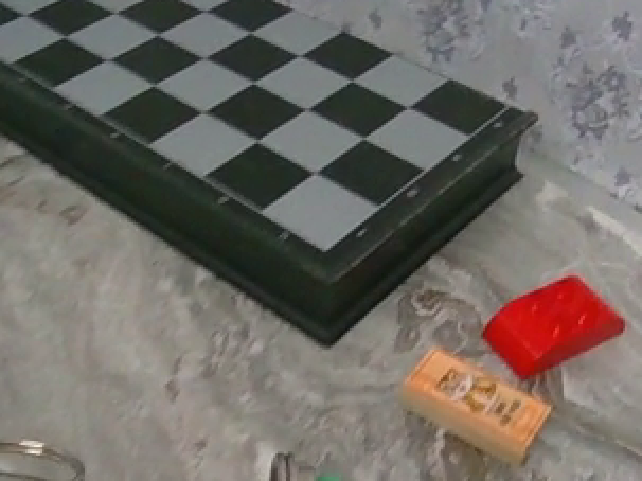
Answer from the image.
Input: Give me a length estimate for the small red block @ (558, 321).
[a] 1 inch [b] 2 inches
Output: b
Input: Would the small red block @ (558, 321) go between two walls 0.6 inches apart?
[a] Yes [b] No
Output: b
